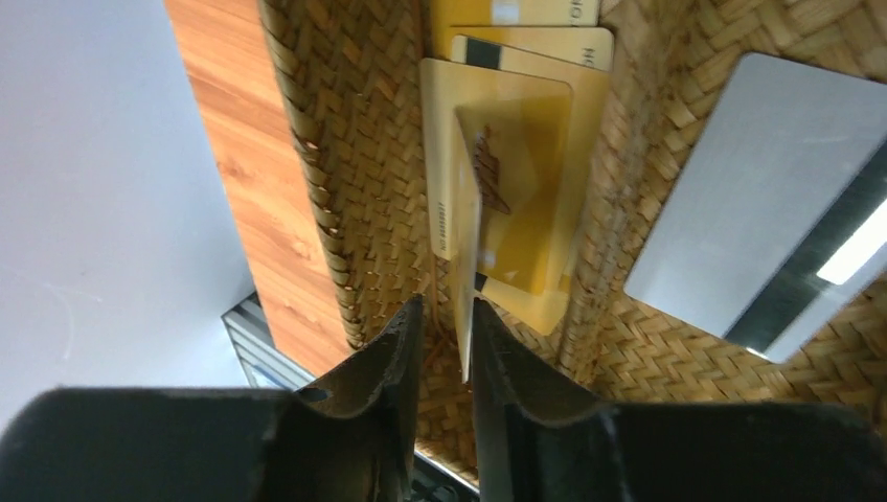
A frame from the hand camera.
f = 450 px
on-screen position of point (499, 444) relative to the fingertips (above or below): Below.
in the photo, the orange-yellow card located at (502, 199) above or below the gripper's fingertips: Above.
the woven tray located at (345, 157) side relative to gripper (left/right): Left.
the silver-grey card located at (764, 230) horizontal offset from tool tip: Right by 9 cm.
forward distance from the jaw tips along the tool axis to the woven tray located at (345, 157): 3 cm.
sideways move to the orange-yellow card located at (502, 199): Right by 2 cm.
